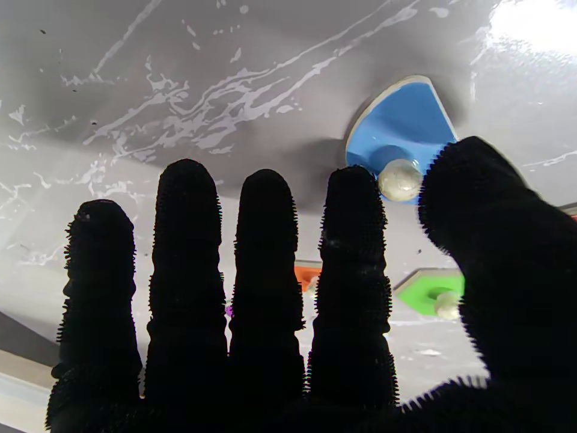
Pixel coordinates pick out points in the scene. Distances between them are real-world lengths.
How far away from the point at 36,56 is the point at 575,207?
185 mm

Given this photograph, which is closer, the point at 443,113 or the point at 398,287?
the point at 443,113

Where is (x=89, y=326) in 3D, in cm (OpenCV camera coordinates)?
(-5.7, 3.2, 8.9)

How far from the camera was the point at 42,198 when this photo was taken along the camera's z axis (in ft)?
0.555

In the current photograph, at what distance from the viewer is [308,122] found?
0.349ft

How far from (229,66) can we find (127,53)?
3.2 centimetres

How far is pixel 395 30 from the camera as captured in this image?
0.269 ft

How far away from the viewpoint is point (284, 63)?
0.302 feet

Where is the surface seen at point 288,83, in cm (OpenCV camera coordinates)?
(0.0, -3.9, 9.7)

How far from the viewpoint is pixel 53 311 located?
0.371 m

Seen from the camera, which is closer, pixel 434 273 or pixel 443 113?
pixel 443 113

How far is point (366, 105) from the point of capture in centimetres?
9.9

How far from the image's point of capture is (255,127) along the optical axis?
0.363 feet

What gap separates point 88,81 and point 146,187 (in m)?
0.052

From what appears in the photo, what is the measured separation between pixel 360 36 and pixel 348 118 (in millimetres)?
24

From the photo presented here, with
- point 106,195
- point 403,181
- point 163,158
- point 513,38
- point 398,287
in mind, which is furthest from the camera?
point 398,287

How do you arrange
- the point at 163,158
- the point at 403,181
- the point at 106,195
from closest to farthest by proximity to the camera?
the point at 403,181 → the point at 163,158 → the point at 106,195

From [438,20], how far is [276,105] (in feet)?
0.152

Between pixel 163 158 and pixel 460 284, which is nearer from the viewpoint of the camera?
pixel 163 158

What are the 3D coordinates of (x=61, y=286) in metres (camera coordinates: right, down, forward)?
(-0.212, 0.065, 0.286)

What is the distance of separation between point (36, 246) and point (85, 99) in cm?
16.9

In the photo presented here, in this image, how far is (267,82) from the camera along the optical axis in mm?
97

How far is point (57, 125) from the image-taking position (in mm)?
124
